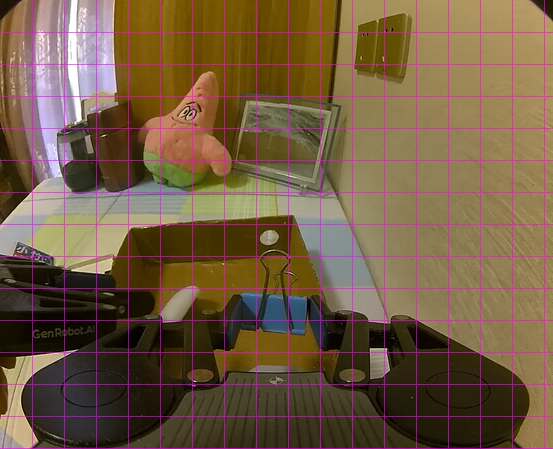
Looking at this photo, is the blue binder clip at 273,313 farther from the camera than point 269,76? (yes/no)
No
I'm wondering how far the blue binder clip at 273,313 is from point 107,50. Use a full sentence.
The 3D distance between point 107,50 and the blue binder clip at 273,313 comes to 164.5 cm.
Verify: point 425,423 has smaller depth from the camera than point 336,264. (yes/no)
Yes
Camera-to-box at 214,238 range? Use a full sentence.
Along the camera's viewing axis, the box at 214,238 is 31.8 cm out.
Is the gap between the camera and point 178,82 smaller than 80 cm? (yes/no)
Yes
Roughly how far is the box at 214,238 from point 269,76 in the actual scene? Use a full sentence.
The actual distance between the box at 214,238 and point 269,76 is close to 38.1 cm.
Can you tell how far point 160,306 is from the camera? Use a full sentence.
From the viewpoint of this photo, point 160,306 is 27.5 cm away.
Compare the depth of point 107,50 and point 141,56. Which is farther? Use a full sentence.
Of point 107,50 and point 141,56, the more remote from the camera is point 107,50.
